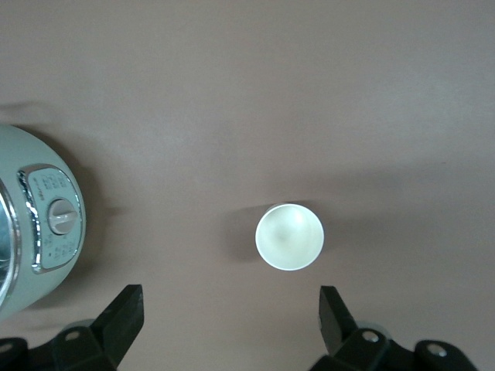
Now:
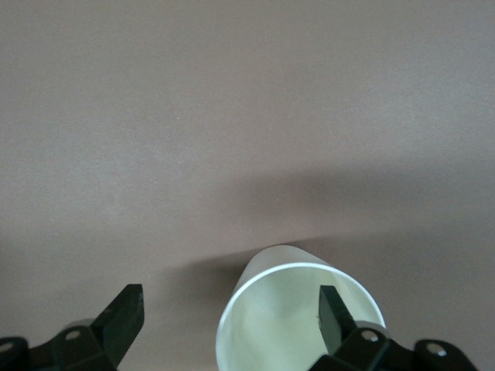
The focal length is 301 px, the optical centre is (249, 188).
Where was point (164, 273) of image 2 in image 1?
[222, 213]
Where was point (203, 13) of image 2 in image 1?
[251, 79]
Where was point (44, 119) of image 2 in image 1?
[165, 130]
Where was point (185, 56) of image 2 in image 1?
[240, 101]
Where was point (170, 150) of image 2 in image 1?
[230, 150]
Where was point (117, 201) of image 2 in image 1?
[200, 175]
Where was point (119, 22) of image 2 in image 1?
[207, 81]
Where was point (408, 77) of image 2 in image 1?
[357, 119]
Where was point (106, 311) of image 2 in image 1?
on the gripper
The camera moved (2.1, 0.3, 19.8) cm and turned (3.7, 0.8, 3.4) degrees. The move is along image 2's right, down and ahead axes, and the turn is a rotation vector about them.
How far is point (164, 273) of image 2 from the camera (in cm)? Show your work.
Same point in image 1: (222, 213)
Lens distortion: small
Corrected for the turn = (222, 213) rotated by (-3.7, -0.8, -3.4) degrees = (220, 234)
Disparity in x = 220 - 164 = 56 px
Pixels from centre = 220 - 249 = -29 px
Depth = (focal length · move right - pixels from centre · move ahead) / disparity = (301 · 2.1 - (-29) · 19.8) / 56 = (632.1 - (-574.2)) / 56 = 1206.3 / 56 = 21.5 cm
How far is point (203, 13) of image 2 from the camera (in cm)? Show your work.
Same point in image 1: (251, 79)
Lens distortion: small
Corrected for the turn = (251, 79) rotated by (-3.7, -0.8, -3.4) degrees = (241, 101)
Disparity in y = 101 - 13 = 88 px
Pixels from centre = 101 - 188 = -87 px
Depth = (focal length · move down - pixels from centre · move ahead) / disparity = (301 · 0.3 - (-87) · 19.8) / 88 = (90.3 - (-1722.6)) / 88 = 1812.9 / 88 = 20.6 cm
